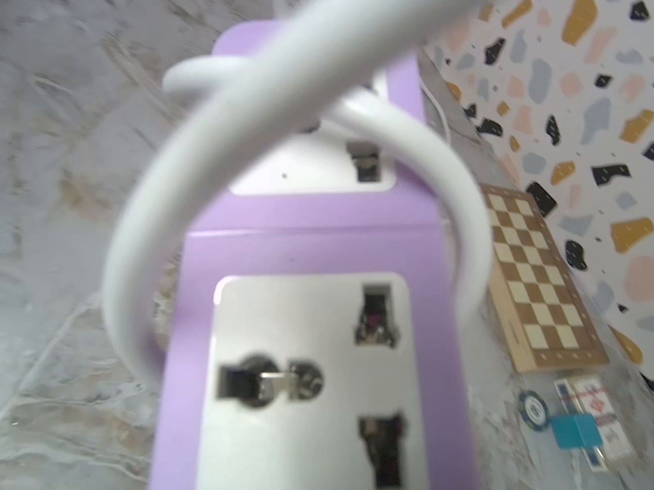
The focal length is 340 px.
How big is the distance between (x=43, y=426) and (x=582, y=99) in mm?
713

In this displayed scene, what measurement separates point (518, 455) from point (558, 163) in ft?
1.382

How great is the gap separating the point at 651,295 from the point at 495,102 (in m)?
0.368

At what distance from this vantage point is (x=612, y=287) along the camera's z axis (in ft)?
1.685

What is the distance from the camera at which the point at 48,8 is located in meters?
0.401

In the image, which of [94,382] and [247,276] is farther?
[94,382]

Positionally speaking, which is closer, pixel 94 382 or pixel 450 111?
pixel 94 382

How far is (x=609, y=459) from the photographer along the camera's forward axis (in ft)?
1.178

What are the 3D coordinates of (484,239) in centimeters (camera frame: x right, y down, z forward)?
(3.3, -0.1, 7.2)

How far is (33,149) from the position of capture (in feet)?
1.027

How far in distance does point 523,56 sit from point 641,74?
6.57 inches

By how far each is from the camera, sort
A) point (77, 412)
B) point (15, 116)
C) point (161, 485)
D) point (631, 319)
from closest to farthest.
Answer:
point (161, 485) → point (77, 412) → point (15, 116) → point (631, 319)

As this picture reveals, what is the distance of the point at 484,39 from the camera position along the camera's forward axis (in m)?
0.630

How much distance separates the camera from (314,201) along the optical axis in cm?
7.2

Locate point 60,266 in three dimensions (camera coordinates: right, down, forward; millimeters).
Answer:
(-219, 17, 273)

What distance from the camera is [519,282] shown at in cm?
42.8

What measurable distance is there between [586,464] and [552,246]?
25.0cm

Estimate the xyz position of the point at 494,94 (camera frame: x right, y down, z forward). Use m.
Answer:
(0.298, -0.248, 0.630)

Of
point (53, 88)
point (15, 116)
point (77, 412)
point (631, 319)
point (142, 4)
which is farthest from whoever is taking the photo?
point (631, 319)

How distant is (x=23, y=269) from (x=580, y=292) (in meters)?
0.681

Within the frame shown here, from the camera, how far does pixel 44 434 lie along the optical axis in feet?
0.723

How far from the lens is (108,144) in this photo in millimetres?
344
